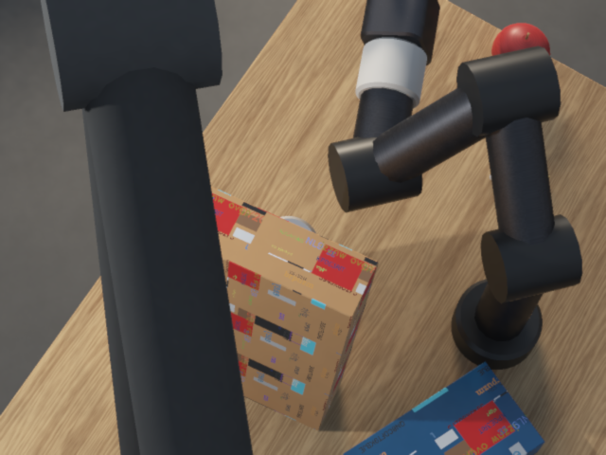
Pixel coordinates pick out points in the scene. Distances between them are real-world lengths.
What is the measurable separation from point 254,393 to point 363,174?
0.236 meters

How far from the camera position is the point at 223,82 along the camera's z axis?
2.464 m

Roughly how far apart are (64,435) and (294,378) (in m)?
0.233

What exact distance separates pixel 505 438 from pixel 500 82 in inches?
13.74

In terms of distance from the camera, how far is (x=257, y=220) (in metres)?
1.308

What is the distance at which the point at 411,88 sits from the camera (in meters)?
1.499

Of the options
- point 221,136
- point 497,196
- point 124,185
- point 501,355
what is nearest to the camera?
point 124,185

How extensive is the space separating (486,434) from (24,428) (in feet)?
1.395

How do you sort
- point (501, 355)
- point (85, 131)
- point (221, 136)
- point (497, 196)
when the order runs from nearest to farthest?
1. point (85, 131)
2. point (497, 196)
3. point (501, 355)
4. point (221, 136)

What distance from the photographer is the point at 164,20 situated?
31.56 inches

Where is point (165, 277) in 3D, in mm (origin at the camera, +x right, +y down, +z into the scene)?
(-68, 24, 814)

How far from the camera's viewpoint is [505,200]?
1.413 m

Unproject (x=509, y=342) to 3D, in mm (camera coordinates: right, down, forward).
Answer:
(195, 108, 1566)

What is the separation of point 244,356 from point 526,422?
275 mm

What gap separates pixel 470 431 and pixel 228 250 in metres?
0.355

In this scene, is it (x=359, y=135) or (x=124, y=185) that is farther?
(x=359, y=135)

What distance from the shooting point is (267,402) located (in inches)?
60.80

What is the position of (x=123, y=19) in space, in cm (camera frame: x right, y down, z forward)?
(-8.6, -10.0, 79.8)

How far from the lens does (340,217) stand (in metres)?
1.644

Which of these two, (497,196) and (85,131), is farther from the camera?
(497,196)

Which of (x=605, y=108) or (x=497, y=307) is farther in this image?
(x=605, y=108)

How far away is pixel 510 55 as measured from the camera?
1.391 meters

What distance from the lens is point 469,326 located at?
157.0 centimetres
